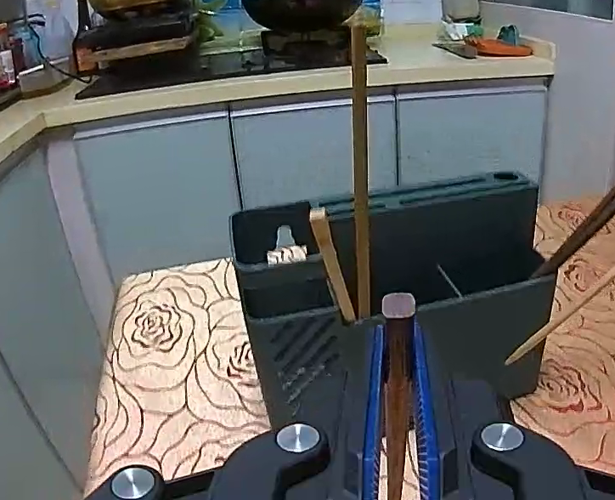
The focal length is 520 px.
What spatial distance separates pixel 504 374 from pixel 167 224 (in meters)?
0.97

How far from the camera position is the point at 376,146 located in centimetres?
115.0

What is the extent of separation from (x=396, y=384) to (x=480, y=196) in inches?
9.58

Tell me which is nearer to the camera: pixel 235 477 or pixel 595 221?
pixel 235 477

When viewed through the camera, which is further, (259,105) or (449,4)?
(449,4)

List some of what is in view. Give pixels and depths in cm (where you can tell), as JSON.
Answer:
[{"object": "dark grey utensil holder", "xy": [442, 317], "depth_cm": 32.0}, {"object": "dark brown chopstick", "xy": [396, 436]}, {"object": "light bamboo chopstick", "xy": [595, 291]}]

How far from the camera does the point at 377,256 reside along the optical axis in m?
0.34

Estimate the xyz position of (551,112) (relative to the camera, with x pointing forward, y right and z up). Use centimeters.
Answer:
(112.6, 57.9, 32.7)

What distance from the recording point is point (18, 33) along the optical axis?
1295 mm

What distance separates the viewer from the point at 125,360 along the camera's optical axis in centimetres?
47.1

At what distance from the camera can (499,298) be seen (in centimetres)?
32.1

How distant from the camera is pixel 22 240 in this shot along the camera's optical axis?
3.103ft

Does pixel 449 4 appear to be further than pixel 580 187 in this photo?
Yes

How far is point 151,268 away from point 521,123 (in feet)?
3.14

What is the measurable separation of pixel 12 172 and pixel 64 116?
19.7 centimetres

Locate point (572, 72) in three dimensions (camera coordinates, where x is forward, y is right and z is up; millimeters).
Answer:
(1003, 580, 390)

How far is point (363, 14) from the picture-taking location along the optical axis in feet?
4.94

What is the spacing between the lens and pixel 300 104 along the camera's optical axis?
109.3 cm
